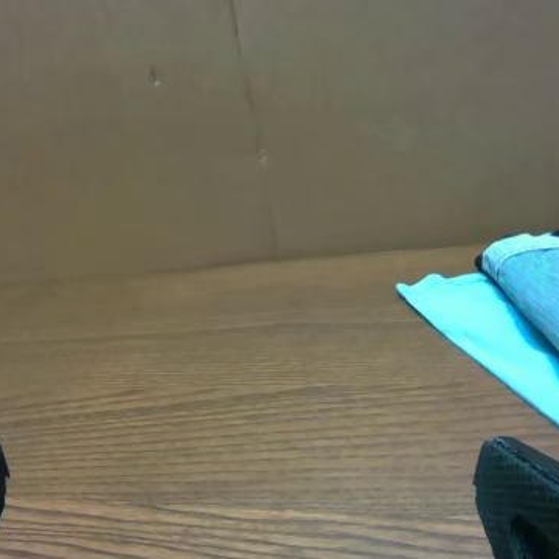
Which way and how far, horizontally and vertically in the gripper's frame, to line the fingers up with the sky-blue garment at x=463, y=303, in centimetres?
right by 20.5, down by 14.4
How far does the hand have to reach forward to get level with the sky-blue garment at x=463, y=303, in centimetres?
34.3
